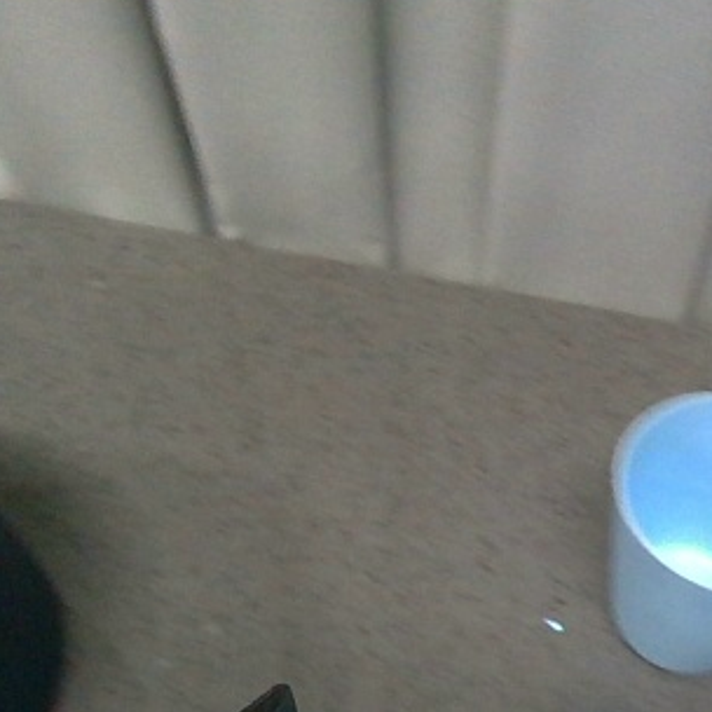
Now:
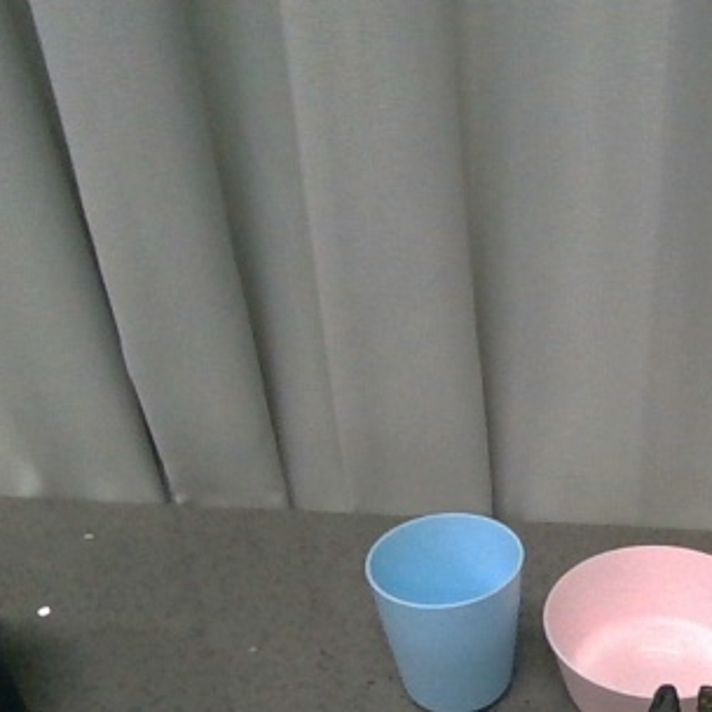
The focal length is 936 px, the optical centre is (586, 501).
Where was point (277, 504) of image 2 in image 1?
[374, 261]
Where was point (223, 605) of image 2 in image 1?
[323, 437]
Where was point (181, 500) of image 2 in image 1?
[231, 235]
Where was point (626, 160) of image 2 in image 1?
out of view
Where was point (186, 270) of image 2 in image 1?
out of view
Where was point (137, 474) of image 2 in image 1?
[160, 184]
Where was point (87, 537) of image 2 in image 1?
[99, 286]
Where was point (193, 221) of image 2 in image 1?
out of view
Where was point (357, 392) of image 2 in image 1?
[541, 127]
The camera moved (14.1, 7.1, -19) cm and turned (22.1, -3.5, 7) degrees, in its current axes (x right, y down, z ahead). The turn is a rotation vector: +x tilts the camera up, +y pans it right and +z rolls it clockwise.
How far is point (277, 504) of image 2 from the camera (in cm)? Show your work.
In image 1: (374, 261)
Lens distortion: small
Without the rotation = (374, 261) rotated by (-22.1, 3.5, -7) degrees = (432, 651)
Shift in x = 432 - 277 = 155 px
Pixels from centre = 432 - 586 = -154 px
Depth = (focal length × move right - pixels from centre × move ahead) / shift = (936 × 14.1 - (-154) × (-19)) / 155 = (13197.6 - 2926) / 155 = 10271.6 / 155 = 66.3 cm
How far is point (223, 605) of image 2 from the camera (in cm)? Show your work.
In image 1: (323, 437)
Lens distortion: small
Without the rotation = (323, 437) rotated by (-22.1, 3.5, -7) degrees = (388, 837)
Shift in y = 837 - 605 = 232 px
Pixels from centre = 837 - 501 = 336 px
Depth = (focal length × move down - pixels from centre × move ahead) / shift = (936 × 7.1 - 336 × (-19)) / 232 = (6645.6 - (-6384)) / 232 = 13029.6 / 232 = 56.2 cm
